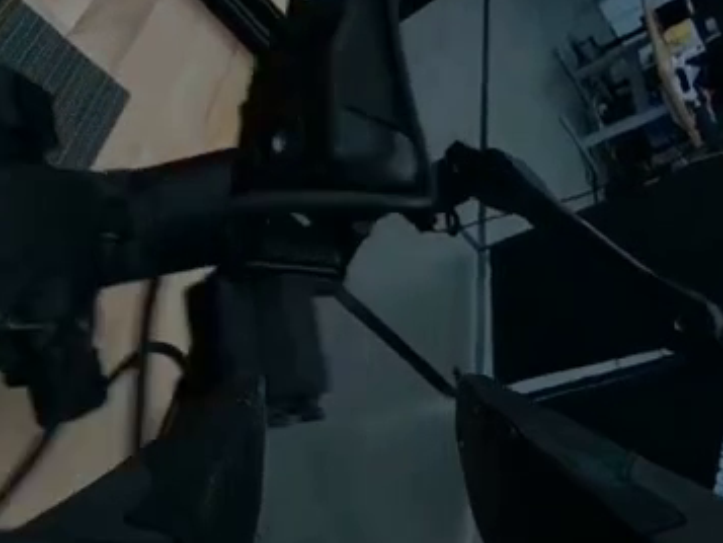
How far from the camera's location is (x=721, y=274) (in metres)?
2.413

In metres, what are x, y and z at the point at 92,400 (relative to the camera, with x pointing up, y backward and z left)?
(-0.065, -0.317, 0.136)

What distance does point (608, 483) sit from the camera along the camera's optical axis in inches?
2.74

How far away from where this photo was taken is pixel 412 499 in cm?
222.7

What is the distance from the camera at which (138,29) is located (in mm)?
575

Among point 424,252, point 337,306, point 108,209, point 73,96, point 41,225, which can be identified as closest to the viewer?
point 41,225

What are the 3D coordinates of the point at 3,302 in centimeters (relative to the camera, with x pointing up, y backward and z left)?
(-1.3, -26.5, 15.2)

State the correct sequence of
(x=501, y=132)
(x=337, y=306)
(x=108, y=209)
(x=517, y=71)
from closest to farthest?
(x=108, y=209) → (x=337, y=306) → (x=501, y=132) → (x=517, y=71)

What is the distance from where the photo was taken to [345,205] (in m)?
0.283

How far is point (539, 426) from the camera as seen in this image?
0.278 ft

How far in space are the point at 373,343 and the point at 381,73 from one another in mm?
2085

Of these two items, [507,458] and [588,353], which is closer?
[507,458]

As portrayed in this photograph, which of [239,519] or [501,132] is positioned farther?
[501,132]

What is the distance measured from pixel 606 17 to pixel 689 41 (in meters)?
1.002

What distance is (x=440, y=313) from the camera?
2.831m

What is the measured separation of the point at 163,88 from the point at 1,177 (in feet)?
1.084

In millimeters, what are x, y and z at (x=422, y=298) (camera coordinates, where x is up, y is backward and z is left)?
(-115, -2755, -245)

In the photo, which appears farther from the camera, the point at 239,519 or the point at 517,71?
the point at 517,71

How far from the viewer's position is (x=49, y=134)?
1.124 ft

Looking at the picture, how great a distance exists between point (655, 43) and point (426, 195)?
5336mm

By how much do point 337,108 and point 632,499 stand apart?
0.739 ft

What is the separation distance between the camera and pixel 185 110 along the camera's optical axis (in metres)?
0.590

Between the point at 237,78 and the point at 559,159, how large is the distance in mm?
4519
